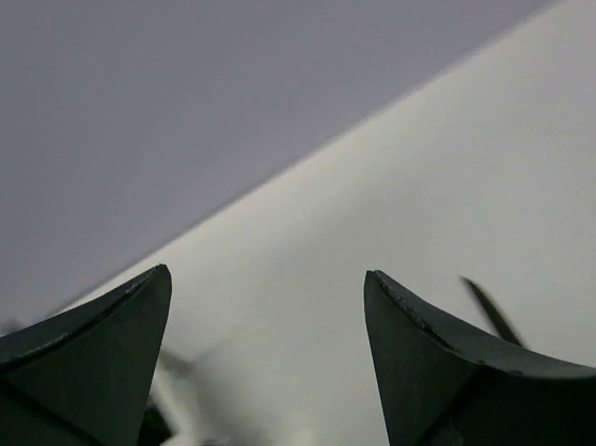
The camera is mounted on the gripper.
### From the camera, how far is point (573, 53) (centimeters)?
~63.0 centimeters

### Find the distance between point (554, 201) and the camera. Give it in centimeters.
~51.5 centimeters

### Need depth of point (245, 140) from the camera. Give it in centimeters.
~50.5 centimeters

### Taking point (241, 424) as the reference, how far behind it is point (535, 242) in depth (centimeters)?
~6.4 centimeters

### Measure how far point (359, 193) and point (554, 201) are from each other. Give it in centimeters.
~23.5 centimeters

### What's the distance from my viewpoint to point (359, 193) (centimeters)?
~55.1 centimeters

